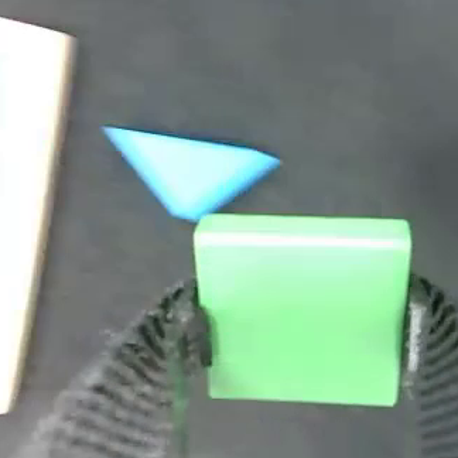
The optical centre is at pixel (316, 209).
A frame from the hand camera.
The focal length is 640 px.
- Locate the green square in 3D relative to the camera. Output x, y, z in centimetres, where the axes are x right, y down, z forward.
= (-0.3, 2.1, 12.0)
- How many centimetres is the blue triangle from the camera along each axis? The axes are x right, y down, z forward; give signed x, y, z.
= (-4.0, -1.3, 20.4)
